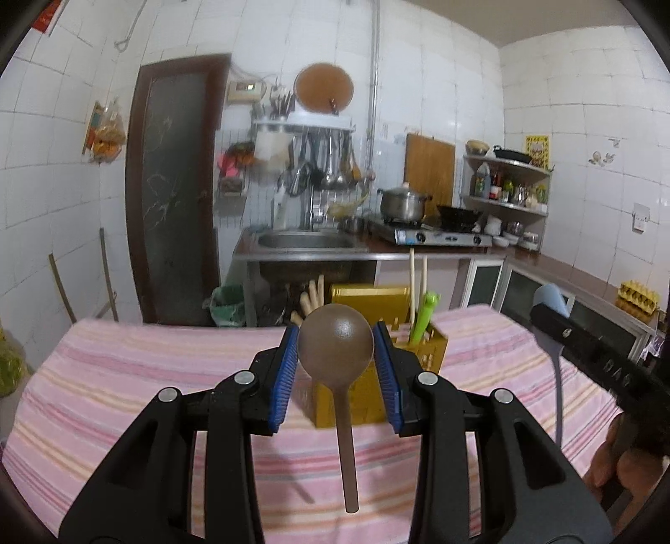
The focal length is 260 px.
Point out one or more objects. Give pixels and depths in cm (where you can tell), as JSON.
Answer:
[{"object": "striped tablecloth", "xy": [125, 377], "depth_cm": 28.2}, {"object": "yellow perforated utensil caddy", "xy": [377, 402]}, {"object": "brown spoon", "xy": [335, 343], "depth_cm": 11.4}]

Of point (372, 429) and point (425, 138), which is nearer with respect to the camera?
point (372, 429)

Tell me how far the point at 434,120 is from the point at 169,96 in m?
1.808

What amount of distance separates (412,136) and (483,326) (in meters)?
1.460

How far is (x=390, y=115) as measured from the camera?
148.1 centimetres

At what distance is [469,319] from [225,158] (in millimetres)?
1407

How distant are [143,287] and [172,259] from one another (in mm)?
326

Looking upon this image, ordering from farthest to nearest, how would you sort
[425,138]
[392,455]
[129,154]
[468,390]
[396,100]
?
[425,138], [396,100], [129,154], [468,390], [392,455]

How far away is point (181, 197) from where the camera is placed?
4.390 feet

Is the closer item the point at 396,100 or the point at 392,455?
the point at 392,455

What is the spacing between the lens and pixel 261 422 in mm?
62

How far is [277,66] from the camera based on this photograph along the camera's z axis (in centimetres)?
119.5

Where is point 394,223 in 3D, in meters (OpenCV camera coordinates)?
(0.309, -0.226, 1.322)

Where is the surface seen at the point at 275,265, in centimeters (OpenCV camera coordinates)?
(-26.0, -0.4, 111.3)

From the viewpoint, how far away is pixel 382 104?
1443 millimetres

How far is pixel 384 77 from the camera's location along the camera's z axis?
137.7 centimetres

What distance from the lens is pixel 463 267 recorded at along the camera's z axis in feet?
4.389

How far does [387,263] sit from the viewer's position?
3.842ft
